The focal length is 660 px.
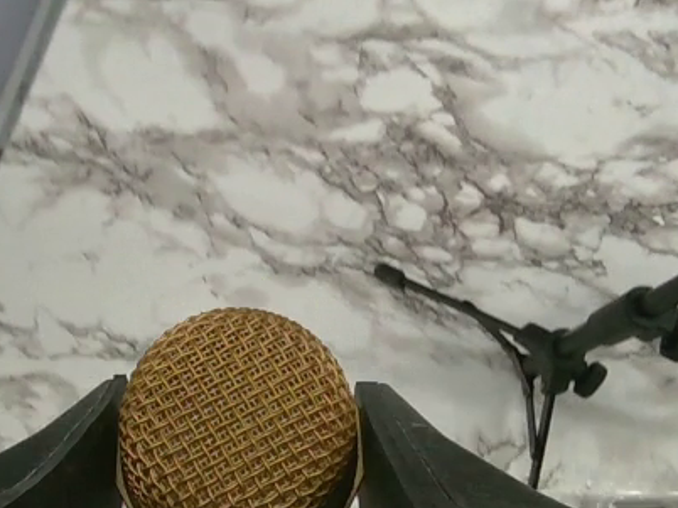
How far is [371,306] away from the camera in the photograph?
1.449ft

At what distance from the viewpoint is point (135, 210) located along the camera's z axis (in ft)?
1.490

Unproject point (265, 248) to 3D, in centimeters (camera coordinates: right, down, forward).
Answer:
(-5.1, -0.3, 45.1)

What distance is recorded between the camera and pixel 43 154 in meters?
0.464

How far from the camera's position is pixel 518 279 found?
0.456m

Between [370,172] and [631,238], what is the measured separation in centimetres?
18.4

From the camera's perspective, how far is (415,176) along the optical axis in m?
0.477

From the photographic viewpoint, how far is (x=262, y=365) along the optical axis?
0.120m

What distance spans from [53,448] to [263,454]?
0.036 meters

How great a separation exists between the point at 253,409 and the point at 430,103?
1.360ft

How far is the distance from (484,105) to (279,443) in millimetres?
428

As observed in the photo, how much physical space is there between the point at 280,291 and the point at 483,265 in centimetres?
13.8

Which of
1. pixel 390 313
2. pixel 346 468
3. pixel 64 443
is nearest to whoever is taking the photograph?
pixel 64 443

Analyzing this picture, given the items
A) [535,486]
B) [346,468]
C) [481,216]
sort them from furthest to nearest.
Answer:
[481,216] > [535,486] > [346,468]

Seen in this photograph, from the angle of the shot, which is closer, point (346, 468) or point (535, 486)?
point (346, 468)

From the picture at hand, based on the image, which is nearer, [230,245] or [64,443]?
[64,443]

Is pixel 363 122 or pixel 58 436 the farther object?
pixel 363 122

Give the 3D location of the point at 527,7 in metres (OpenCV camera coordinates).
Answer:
(0.142, -0.186, 0.534)

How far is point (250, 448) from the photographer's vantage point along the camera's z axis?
0.370 ft

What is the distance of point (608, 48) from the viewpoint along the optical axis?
0.526 metres

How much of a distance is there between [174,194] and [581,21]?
33.4 centimetres

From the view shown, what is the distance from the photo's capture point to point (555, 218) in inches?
18.64

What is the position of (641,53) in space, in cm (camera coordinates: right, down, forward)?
(22.4, -14.8, 52.6)
